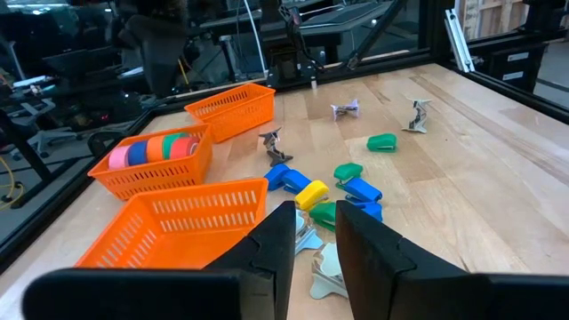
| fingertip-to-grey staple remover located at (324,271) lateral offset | right: 1.7 cm |
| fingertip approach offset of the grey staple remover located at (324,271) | 7.4 cm |
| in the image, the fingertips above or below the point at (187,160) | below |
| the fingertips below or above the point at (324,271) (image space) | above |
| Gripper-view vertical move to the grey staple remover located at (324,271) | down |
